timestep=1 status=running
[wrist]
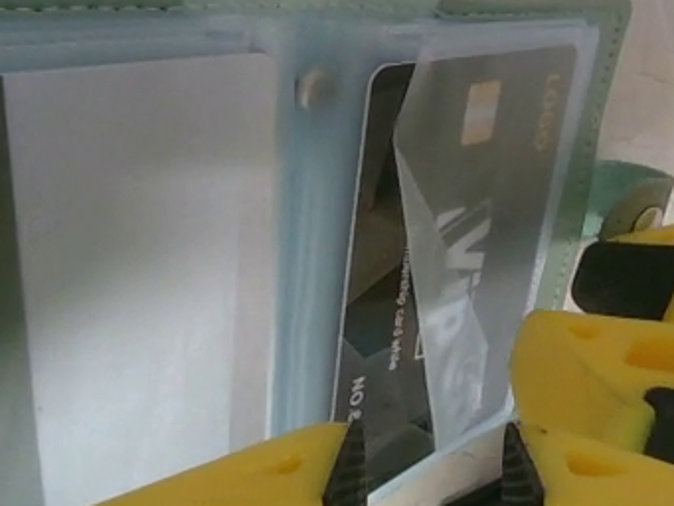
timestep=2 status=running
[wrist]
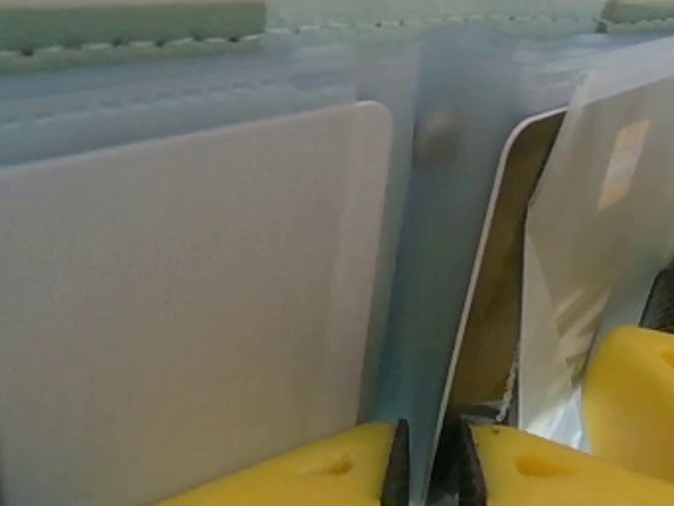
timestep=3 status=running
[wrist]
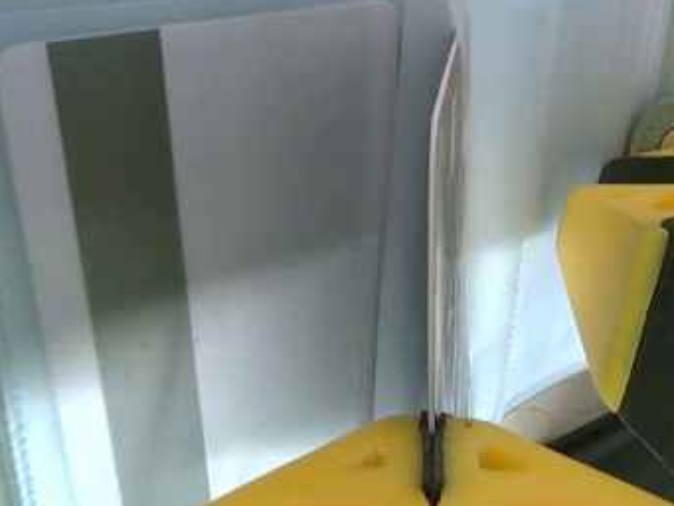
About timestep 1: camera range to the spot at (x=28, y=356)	113 mm
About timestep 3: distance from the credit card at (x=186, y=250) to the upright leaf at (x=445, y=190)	45 mm
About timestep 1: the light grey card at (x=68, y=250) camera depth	109 mm
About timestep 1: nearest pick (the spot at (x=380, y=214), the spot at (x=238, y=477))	the spot at (x=238, y=477)
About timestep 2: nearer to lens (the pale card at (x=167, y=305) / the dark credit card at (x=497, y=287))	the pale card
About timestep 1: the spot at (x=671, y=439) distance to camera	98 mm
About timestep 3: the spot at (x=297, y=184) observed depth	118 mm
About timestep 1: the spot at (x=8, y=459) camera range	118 mm
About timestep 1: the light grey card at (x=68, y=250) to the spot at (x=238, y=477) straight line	46 mm
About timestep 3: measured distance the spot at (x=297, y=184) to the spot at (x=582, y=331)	60 mm
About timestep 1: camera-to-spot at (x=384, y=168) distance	130 mm
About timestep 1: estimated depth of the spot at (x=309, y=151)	123 mm
